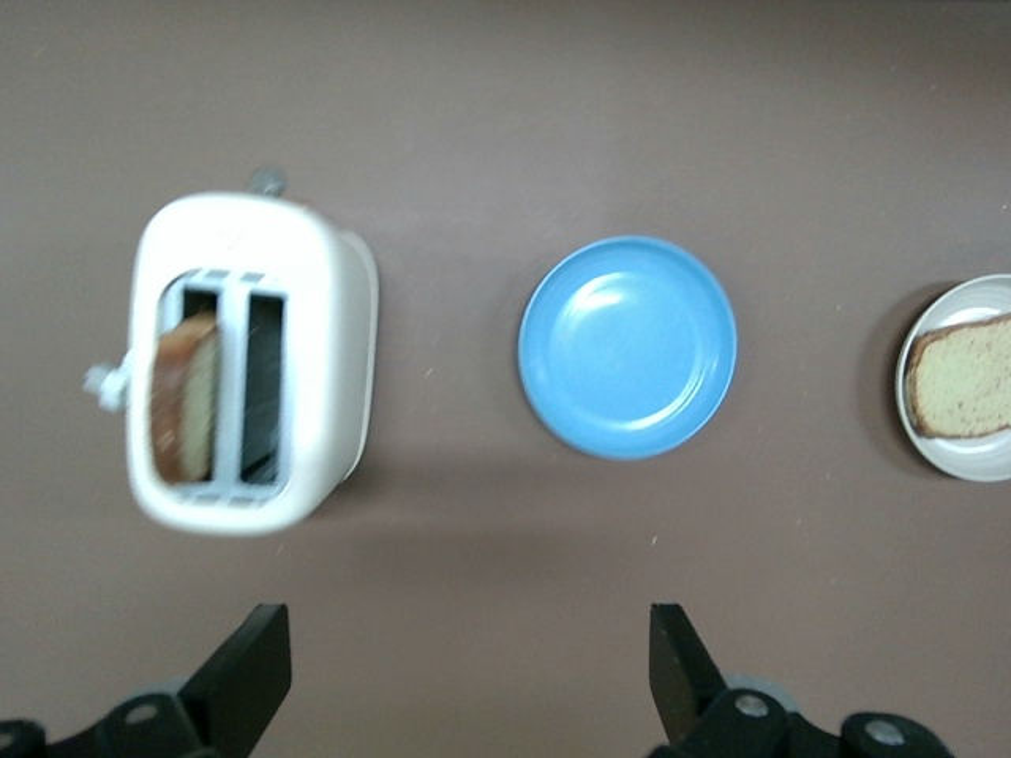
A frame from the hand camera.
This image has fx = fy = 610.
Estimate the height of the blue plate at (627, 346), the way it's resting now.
21 mm

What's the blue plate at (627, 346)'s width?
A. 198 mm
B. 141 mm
A

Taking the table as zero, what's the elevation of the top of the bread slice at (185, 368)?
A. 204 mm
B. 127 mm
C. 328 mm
A

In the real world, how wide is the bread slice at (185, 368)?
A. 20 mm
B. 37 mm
B

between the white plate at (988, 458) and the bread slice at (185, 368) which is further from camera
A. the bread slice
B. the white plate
B

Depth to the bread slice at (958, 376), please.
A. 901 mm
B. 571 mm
B

